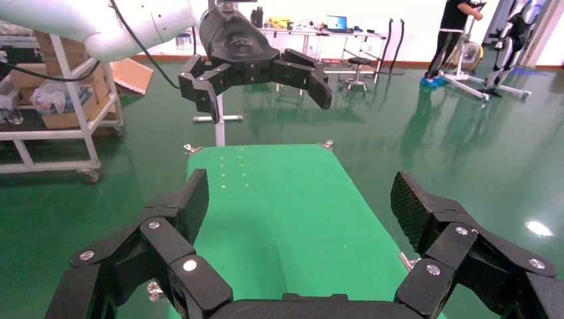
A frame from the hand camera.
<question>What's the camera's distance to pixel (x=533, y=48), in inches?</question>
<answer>Approx. 195.8in</answer>
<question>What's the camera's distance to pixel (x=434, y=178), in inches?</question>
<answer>Approx. 91.5in</answer>
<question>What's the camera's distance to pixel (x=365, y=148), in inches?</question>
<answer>Approx. 106.3in</answer>
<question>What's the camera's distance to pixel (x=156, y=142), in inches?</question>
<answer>Approx. 93.9in</answer>
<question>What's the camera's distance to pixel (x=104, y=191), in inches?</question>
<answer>Approx. 72.2in</answer>
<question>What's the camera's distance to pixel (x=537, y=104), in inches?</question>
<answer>Approx. 147.4in</answer>
